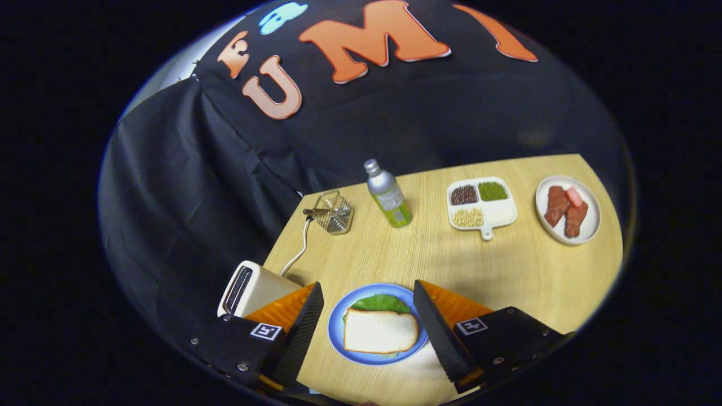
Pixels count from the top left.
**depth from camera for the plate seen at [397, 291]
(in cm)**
30.7 cm

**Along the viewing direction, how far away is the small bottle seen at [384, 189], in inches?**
14.4 in

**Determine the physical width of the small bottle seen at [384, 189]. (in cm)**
5.9 cm

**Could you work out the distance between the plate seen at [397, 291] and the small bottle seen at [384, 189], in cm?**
22.6 cm

